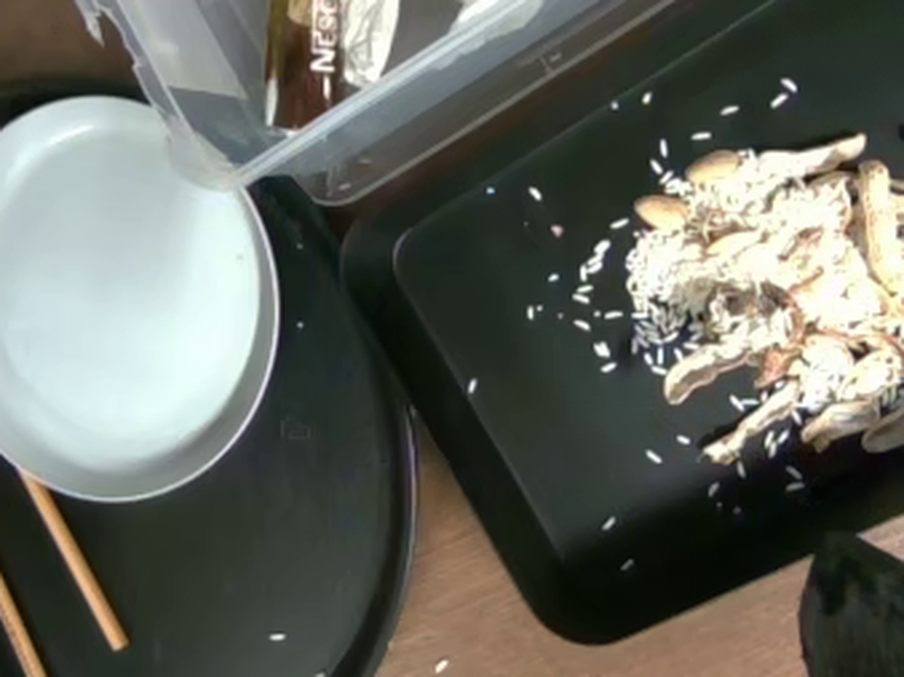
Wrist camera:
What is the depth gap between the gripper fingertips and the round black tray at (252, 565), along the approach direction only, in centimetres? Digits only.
23.2
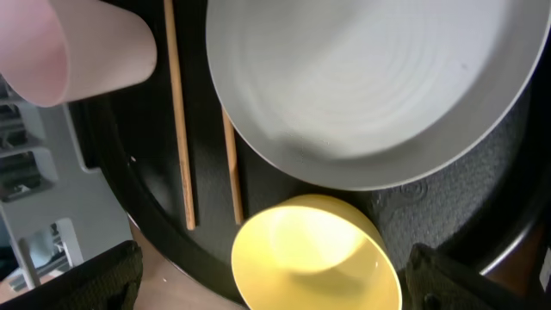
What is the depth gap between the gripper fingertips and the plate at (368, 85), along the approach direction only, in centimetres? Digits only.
11.1
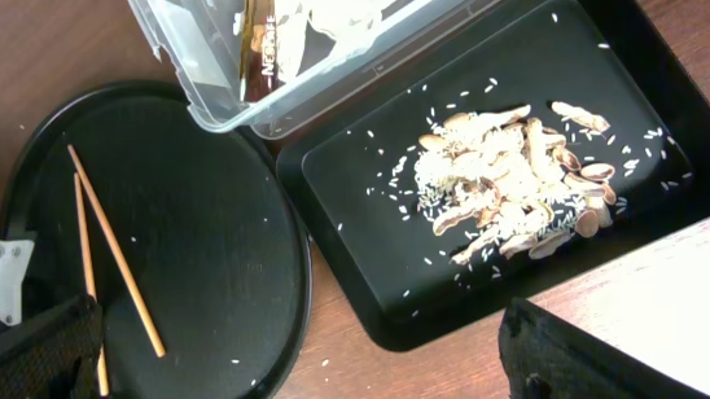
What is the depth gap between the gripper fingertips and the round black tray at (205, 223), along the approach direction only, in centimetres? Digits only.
27.3
